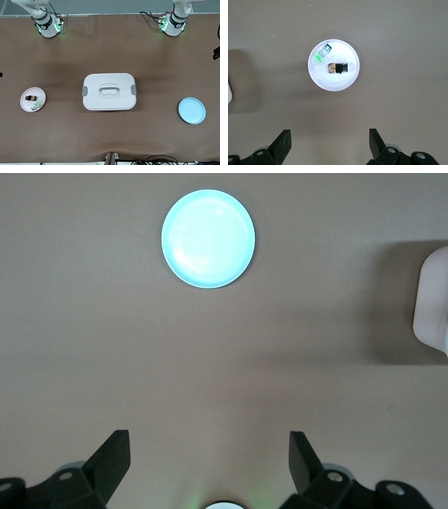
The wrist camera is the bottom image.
Tell me the width of the light blue plate at (x=208, y=237) in the real world. Round it.
Answer: 19 centimeters
How far away does the light blue plate at (x=208, y=237) sit from the point where this was shot? Round it.
Answer: 54 centimeters
